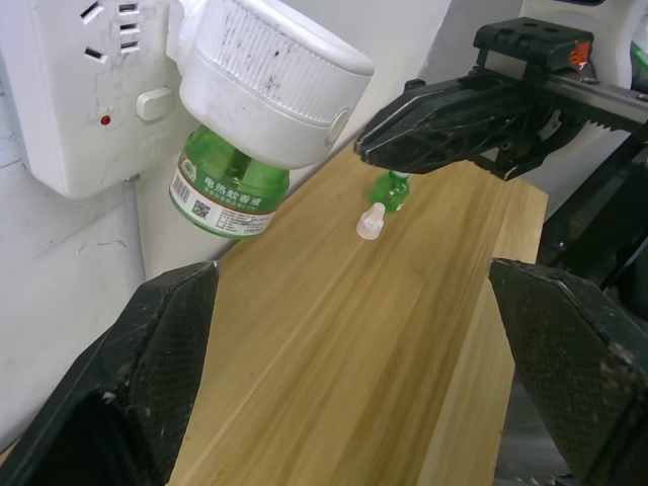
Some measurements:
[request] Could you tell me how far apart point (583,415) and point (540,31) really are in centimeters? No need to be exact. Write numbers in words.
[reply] Fourteen centimetres
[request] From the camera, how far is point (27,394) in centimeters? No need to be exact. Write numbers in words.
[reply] Twenty-five centimetres
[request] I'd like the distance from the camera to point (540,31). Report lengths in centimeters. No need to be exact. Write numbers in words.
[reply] Fifteen centimetres
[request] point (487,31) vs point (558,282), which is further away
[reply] Point (487,31)
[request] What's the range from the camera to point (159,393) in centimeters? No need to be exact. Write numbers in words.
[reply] Seven centimetres
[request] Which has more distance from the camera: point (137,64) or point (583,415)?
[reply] Point (137,64)
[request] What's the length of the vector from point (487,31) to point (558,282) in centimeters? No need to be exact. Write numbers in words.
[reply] Twelve centimetres
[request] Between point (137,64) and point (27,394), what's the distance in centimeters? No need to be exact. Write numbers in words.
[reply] Twenty-two centimetres
